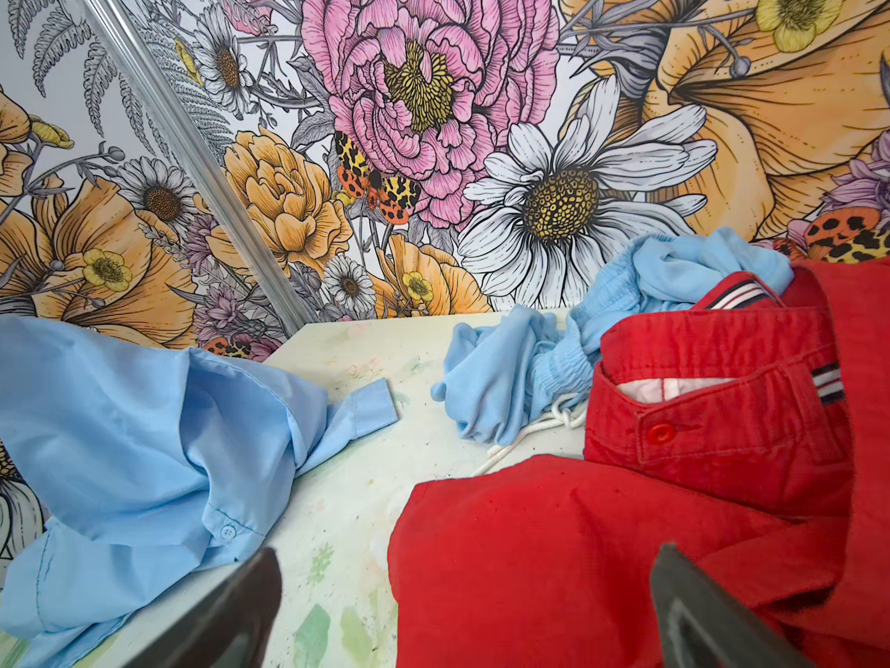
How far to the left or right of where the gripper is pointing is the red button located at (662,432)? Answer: right: 4.7 inches
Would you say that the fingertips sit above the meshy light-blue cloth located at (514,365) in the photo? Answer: no
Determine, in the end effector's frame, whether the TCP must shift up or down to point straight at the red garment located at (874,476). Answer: down
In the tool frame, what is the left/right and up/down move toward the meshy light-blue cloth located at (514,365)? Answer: right: 2.0 inches, down: 3.4 inches
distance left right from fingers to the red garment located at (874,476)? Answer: right: 6.7 inches
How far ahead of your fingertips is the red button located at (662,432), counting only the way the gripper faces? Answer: roughly 4.5 inches
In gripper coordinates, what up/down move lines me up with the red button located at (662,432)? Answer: down: 2.0 inches
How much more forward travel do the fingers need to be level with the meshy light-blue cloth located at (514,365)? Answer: roughly 10.1 inches
